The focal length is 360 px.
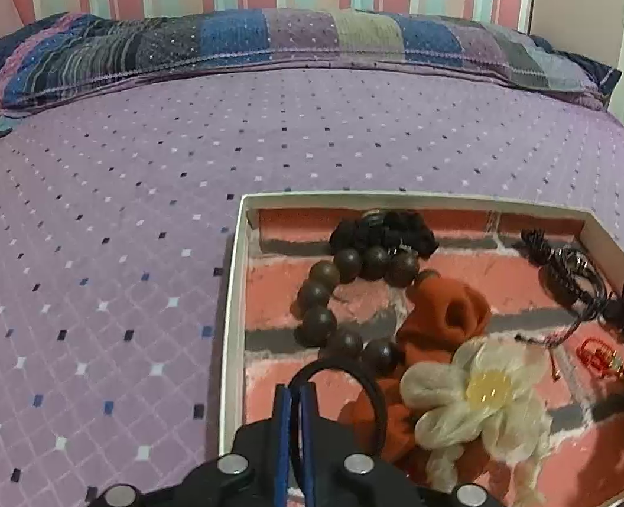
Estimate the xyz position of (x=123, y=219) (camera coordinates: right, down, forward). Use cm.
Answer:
(-17.0, -3.5, 29.8)

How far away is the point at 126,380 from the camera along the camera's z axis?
17.6 cm

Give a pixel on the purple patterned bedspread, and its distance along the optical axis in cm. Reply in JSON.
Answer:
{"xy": [54, 263], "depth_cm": 25.4}

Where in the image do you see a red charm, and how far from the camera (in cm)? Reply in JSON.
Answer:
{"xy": [591, 353], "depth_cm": 19.3}

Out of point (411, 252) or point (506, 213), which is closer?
point (411, 252)

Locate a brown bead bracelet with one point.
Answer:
[325,295]

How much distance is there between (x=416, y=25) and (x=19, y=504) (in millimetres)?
1089

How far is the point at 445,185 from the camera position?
1.129ft

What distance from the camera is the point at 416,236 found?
0.828 ft

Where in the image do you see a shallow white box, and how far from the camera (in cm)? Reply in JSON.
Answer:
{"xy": [236, 289], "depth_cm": 19.7}

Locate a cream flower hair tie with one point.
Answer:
(481, 399)

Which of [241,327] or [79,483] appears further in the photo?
[241,327]

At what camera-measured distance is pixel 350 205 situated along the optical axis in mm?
265

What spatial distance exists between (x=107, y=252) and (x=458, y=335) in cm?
26.0

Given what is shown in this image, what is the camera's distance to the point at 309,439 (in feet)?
0.277

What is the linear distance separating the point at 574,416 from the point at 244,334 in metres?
0.207

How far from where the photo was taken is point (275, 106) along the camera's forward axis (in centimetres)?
53.3

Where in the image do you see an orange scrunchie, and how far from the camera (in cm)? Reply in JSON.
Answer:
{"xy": [444, 312], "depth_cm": 15.2}

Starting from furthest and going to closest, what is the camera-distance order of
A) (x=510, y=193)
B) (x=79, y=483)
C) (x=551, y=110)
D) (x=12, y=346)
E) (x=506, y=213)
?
(x=551, y=110) → (x=510, y=193) → (x=506, y=213) → (x=12, y=346) → (x=79, y=483)

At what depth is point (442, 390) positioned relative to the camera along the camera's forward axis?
125 mm

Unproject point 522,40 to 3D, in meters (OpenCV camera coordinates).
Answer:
(0.765, -0.797, 0.992)

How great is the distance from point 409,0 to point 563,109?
2.668 feet

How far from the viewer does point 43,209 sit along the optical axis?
0.323m
